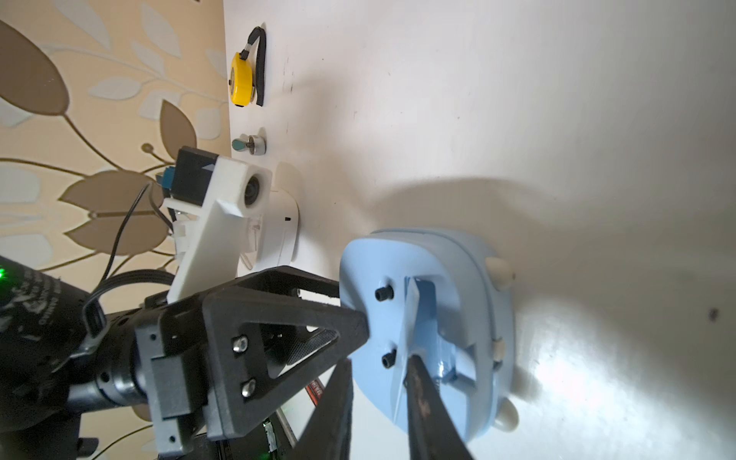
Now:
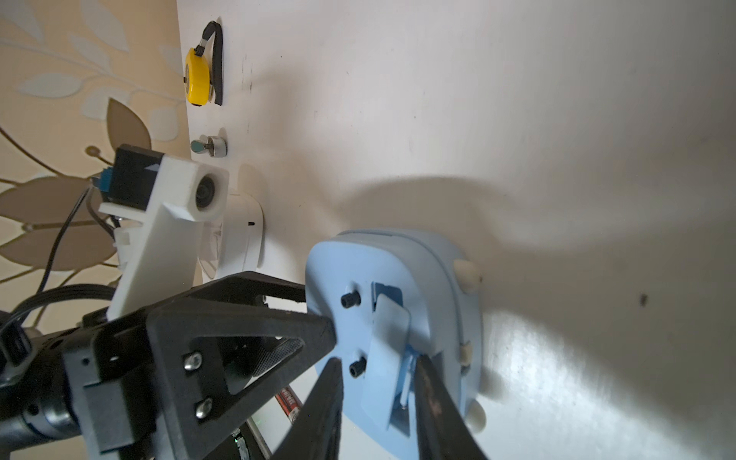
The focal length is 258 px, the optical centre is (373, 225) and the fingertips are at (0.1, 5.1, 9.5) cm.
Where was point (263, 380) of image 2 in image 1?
[301, 367]
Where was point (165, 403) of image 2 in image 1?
[216, 380]
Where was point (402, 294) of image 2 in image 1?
[435, 289]
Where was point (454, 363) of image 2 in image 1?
[487, 358]
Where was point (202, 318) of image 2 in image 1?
[250, 305]
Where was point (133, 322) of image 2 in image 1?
[190, 305]
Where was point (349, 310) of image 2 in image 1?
[382, 303]
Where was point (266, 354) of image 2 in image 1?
[298, 345]
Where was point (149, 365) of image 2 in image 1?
[204, 344]
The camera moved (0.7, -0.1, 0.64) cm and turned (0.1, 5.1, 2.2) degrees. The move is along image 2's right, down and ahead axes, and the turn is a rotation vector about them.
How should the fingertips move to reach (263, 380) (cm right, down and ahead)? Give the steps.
Match in image 1: (301, 367)
Lens distortion: small
Corrected for the turn = (301, 367) rotated by (-0.1, -5.1, -2.2) degrees = (281, 375)
Shift in x = 281 - 263 = 18 px
Pixels from centre = 281 - 373 = -92 px
Depth = (focal length · move right - pixels from centre · move ahead) / shift = (258 · 0.7 - (-92) · 0.64) / 18 = (180.6 - (-58.88)) / 18 = 239.48 / 18 = 13.3 cm
Right of the camera ≈ -5.7 cm
Down from the camera ≈ 7.5 cm
Offset = (right, down, depth) - fingertips = (-5.7, 7.5, 13.3) - (0.1, 5.1, 9.5) = (-5.8, 2.4, 3.8) cm
Between the fingers? no
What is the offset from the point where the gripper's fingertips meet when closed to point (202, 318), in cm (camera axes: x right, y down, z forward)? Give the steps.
Match in image 1: (250, 305)
Lens distortion: small
Corrected for the turn = (250, 305) rotated by (-0.1, -5.1, -2.2) degrees = (224, 315)
Shift in x = 224 - 202 = 22 px
Pixels from centre = 224 - 373 = -149 px
Depth = (focal length · move right - pixels from centre · move ahead) / shift = (258 · 0.7 - (-149) · 0.64) / 22 = (180.6 - (-95.36)) / 22 = 275.96 / 22 = 12.5 cm
Right of the camera ≈ -8.3 cm
Down from the camera ≈ 4.2 cm
Offset = (right, down, depth) - fingertips = (-8.3, 4.2, 12.5) - (0.1, 5.1, 9.5) = (-8.4, -0.9, 3.0) cm
Between the fingers? no
